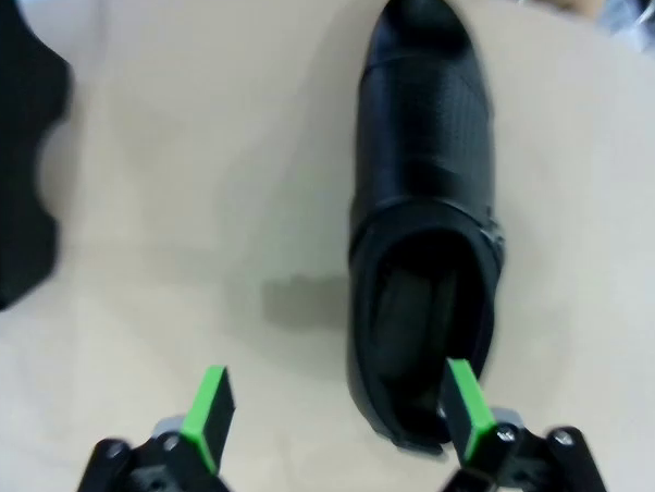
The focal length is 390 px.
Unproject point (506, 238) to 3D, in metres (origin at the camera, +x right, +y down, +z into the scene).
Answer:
(0.124, -0.006, 0.255)

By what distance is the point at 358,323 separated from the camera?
0.177 m

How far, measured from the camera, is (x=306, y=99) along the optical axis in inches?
9.82

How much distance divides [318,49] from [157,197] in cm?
15.0

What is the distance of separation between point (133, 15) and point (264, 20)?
109 mm

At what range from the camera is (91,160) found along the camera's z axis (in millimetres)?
257

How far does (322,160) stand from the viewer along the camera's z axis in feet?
0.832

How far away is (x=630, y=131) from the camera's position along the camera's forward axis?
24.3 centimetres

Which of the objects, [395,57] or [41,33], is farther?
[41,33]

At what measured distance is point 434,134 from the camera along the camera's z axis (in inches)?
7.44

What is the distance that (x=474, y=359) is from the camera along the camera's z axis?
0.179 metres

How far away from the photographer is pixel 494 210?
0.829 feet

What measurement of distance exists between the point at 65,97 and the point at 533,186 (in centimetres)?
35.5

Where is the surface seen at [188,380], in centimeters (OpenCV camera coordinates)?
(-10.4, 10.0, 27.1)

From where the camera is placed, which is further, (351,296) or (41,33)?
(41,33)

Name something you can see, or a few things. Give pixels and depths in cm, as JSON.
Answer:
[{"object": "shoe", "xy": [423, 229], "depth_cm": 16.1}]

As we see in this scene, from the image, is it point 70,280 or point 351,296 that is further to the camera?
point 70,280

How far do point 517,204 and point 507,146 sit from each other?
0.041 m
